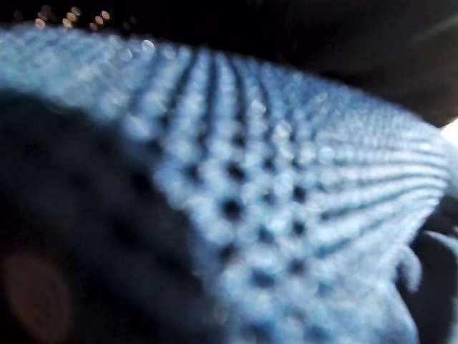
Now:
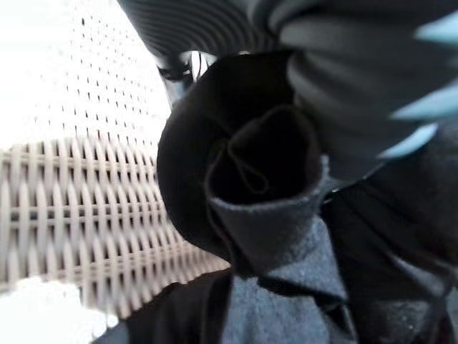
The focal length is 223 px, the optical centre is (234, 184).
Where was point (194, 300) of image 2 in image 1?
on the gripper
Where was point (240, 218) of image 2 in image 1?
on the gripper
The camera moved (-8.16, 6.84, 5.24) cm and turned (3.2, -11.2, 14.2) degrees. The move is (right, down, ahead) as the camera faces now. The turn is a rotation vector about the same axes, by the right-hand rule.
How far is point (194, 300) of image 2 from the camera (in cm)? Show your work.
Match in image 1: it moves with the camera, so can't triangulate
Estimated depth ≈ 8.7 cm
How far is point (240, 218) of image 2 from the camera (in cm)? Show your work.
Match in image 1: it moves with the camera, so can't triangulate
Estimated depth ≈ 6.2 cm
